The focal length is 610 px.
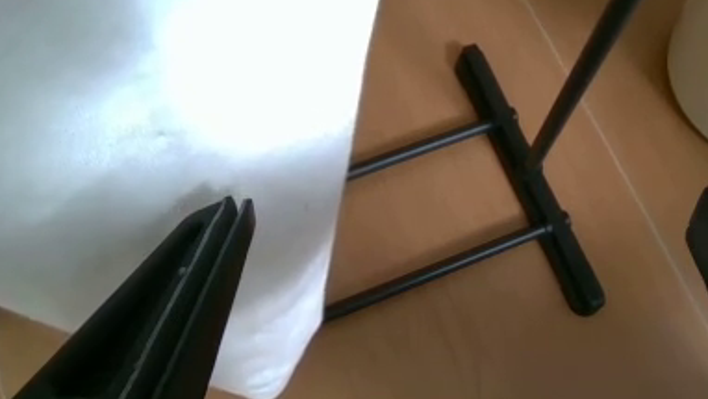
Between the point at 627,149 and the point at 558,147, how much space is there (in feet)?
0.32

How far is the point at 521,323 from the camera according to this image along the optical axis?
73.5 centimetres

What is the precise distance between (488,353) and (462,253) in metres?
0.13

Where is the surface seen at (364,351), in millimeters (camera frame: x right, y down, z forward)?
(13, 186, 735)

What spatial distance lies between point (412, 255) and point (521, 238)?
14.2cm

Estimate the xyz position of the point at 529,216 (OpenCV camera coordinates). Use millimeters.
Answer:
(232, 22, 783)

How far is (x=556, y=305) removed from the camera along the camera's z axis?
741 mm

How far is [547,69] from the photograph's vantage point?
875 millimetres

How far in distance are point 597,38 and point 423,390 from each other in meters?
0.44

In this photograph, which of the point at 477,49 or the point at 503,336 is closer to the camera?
the point at 503,336

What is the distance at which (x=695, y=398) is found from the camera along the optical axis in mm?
684

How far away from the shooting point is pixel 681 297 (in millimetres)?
734

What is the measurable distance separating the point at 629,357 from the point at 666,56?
1.509 feet

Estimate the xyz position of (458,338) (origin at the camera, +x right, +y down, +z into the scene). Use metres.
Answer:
(0.130, 0.172, 0.734)

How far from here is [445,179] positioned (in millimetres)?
817

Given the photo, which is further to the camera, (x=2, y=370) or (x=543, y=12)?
(x=543, y=12)

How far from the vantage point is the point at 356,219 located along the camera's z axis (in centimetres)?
80.2

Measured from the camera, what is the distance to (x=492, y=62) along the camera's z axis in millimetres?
886

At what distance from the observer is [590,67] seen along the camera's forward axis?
55.0 cm

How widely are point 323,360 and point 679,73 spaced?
0.62 meters
